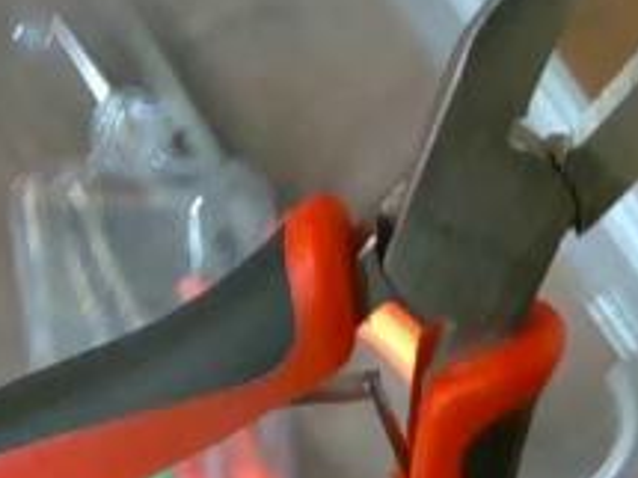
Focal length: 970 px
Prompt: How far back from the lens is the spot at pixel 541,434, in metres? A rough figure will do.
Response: 0.28 m

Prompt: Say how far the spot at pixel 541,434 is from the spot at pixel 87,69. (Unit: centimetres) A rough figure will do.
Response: 16 cm

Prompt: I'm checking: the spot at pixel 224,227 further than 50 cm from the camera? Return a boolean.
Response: false

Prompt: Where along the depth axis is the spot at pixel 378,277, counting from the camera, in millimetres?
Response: 79 mm

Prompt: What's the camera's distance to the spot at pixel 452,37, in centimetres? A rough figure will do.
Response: 26 cm

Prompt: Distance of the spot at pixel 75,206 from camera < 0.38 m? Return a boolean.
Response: true

